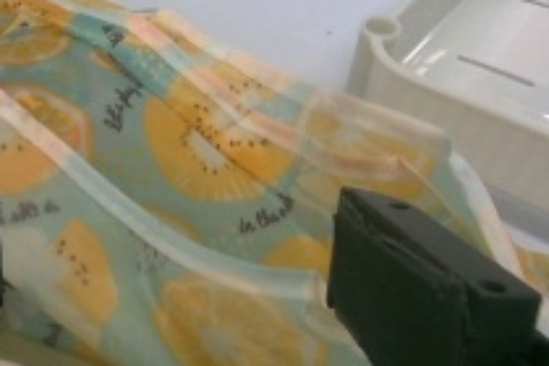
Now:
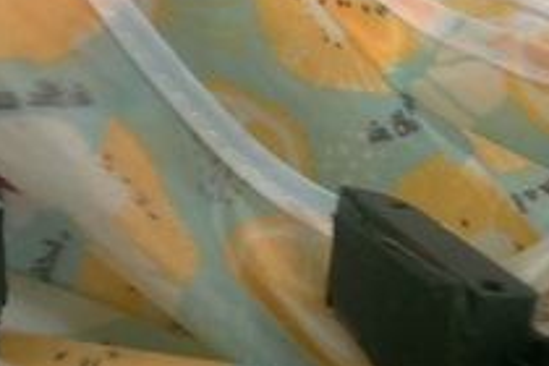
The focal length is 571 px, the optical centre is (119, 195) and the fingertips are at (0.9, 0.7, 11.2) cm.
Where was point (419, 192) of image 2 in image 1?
[282, 263]
